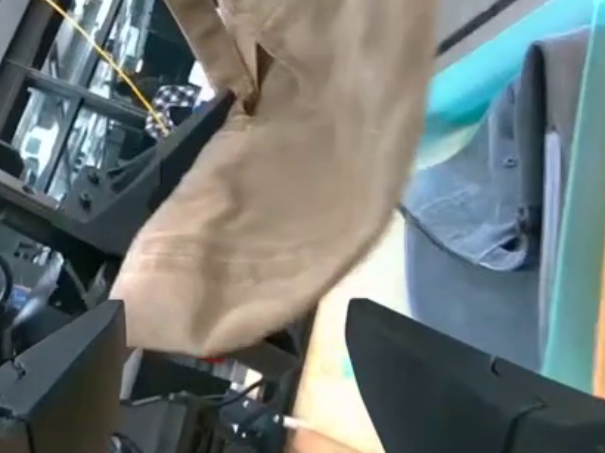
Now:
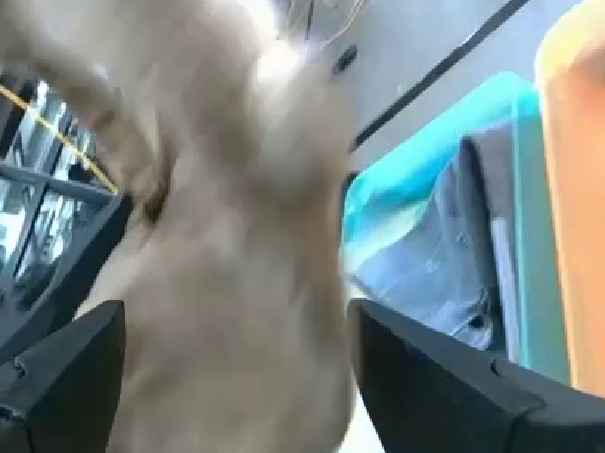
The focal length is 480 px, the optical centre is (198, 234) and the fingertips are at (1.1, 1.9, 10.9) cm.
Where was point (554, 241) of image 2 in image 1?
out of view
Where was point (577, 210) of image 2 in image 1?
out of view
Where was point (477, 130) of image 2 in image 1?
[548, 36]
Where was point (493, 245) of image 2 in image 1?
[544, 161]
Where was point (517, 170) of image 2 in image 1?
[584, 83]
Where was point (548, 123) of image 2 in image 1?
out of view
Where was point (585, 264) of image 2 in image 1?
out of view
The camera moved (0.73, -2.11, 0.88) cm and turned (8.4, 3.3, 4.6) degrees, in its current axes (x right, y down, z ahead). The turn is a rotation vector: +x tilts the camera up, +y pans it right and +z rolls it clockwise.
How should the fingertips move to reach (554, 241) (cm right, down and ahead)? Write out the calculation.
In image 1: out of view, so can't triangulate
Depth ≈ 23.9 cm
Right of the camera ≈ 17.9 cm
Down from the camera ≈ 0.3 cm
From the fingertips = (right, down, depth) − fingertips = (17.9, 0.3, 23.9) − (1.1, 1.9, 10.9) = (16.8, -1.6, 13.0) cm
Would the fingertips close on that exact spot? no
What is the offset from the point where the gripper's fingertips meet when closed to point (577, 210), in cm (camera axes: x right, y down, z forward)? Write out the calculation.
In image 1: out of view, so can't triangulate
Depth ≈ 23.9 cm
Right of the camera ≈ 19.1 cm
Down from the camera ≈ -1.2 cm
From the fingertips = (right, down, depth) − fingertips = (19.1, -1.2, 23.9) − (1.1, 1.9, 10.9) = (18.0, -3.1, 13.0) cm
Would the fingertips close on that exact spot? no
